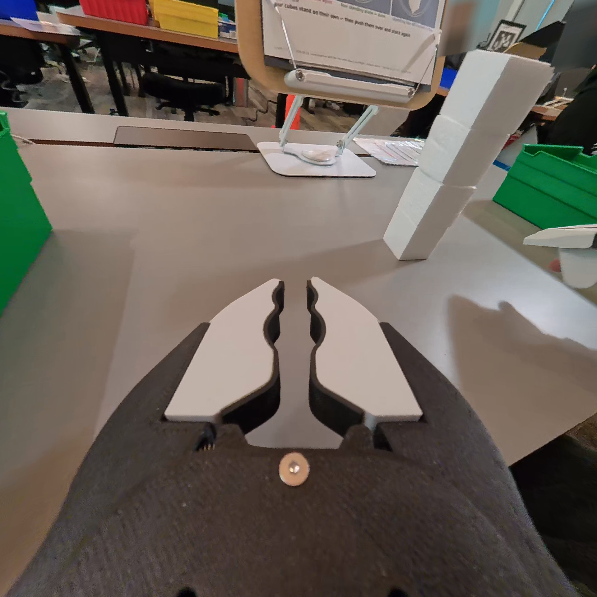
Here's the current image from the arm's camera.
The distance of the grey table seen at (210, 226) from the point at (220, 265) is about 7.6 centimeters.
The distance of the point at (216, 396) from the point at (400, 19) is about 55.1 centimeters.
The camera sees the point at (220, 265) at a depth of 27.1 centimeters.
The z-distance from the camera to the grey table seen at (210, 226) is 31.6 centimeters.
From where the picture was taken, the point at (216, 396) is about 6.8 centimeters away.
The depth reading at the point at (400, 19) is 36.4 centimeters.
